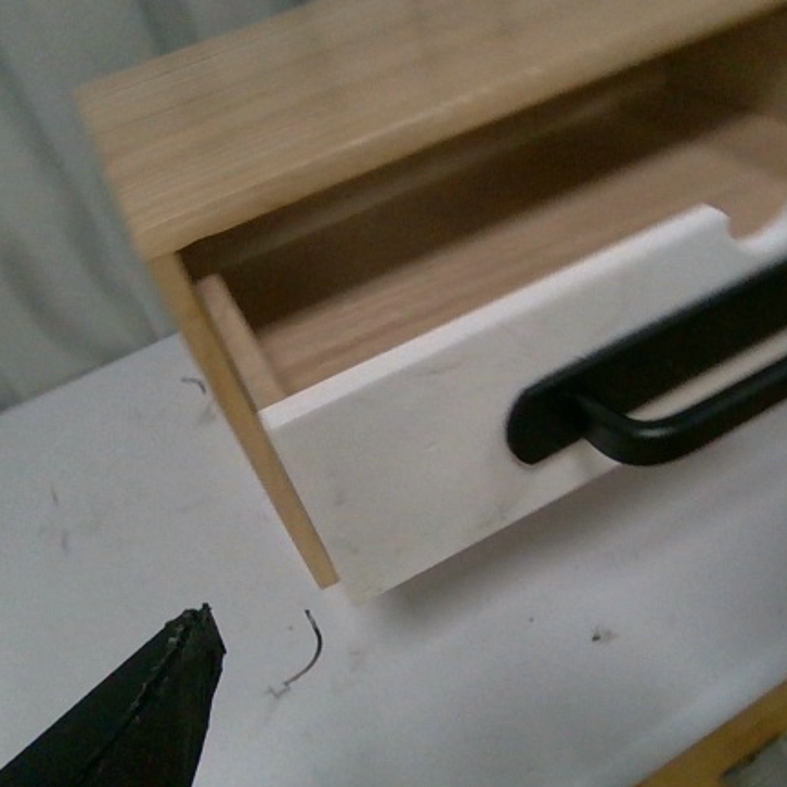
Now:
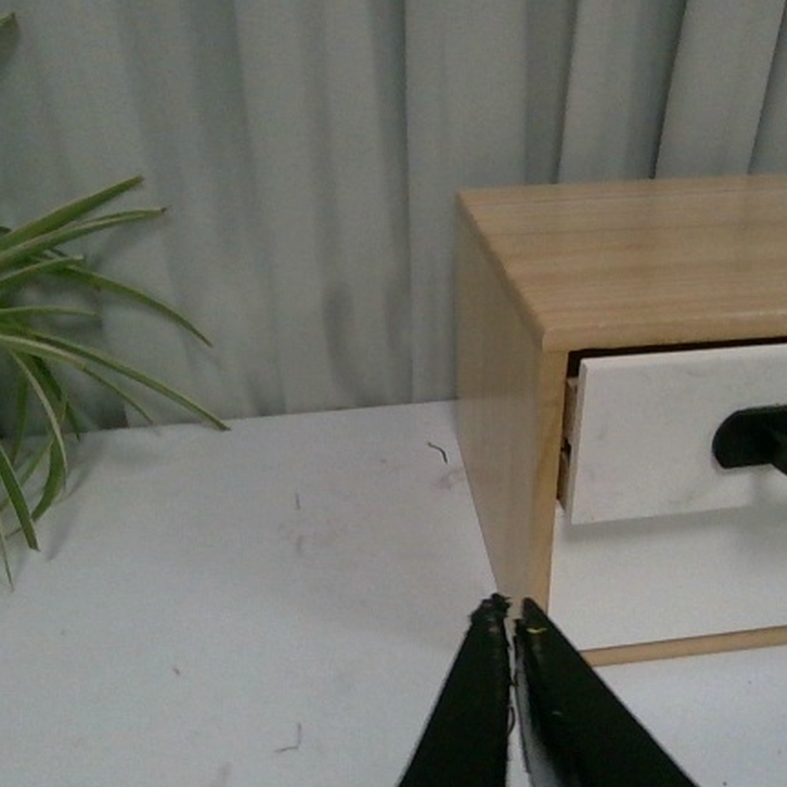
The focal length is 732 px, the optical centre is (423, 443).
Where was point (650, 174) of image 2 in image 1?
[300, 0]
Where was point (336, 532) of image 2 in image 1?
[103, 513]
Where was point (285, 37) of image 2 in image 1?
out of view
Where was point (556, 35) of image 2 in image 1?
out of view
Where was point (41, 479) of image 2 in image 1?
out of view
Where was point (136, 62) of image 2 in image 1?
out of view
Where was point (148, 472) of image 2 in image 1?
out of view
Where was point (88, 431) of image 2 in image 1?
out of view
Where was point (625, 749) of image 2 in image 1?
on the gripper
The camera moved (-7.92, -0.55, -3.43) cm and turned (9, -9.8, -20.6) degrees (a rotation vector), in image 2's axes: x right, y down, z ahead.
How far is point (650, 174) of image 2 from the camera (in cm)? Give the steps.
In image 1: (300, 0)
Lens distortion: small
Corrected for the turn = (300, 0) rotated by (-9, 9.8, 20.6) degrees = (560, 149)
Disparity in x = 560 - 650 = -90 px
Pixels from centre = 560 - 423 = 137 px
Depth = (focal length · move right - pixels from centre · move ahead) / disparity = (732 · (-7.92) - 137 · (-3.43)) / (-90) = (-5797.44 - (-469.91)) / (-90) = -5327.53 / (-90) = 59.2 cm
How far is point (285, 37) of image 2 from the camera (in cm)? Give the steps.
In image 1: out of view, so can't triangulate
Depth ≈ 49.7 cm
